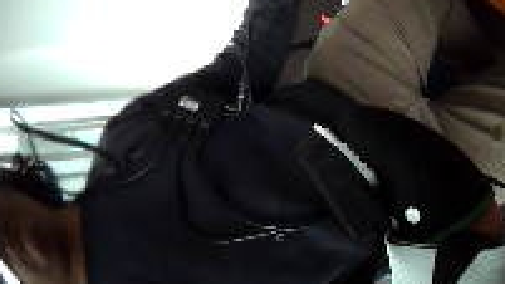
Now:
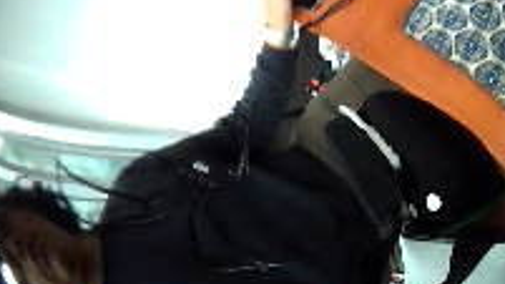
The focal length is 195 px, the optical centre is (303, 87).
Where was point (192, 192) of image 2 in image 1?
[179, 137]
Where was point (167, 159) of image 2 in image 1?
[148, 101]
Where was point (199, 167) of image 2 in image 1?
[187, 104]
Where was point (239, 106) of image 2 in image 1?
[238, 35]
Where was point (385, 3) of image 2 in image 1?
out of view
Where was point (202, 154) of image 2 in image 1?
[190, 89]
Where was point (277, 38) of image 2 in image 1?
out of view
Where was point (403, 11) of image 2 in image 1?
out of view
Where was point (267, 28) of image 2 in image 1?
out of view
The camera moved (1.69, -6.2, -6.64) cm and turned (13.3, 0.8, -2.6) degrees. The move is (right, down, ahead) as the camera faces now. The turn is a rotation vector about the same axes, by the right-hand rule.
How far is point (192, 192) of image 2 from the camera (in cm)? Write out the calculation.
Same point in image 1: (179, 137)
Lens distortion: too large to triangulate
Depth by eye ~ 24.5 cm
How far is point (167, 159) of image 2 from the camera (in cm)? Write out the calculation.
Same point in image 1: (148, 101)
Lens distortion: too large to triangulate
Depth by eye ~ 28.3 cm
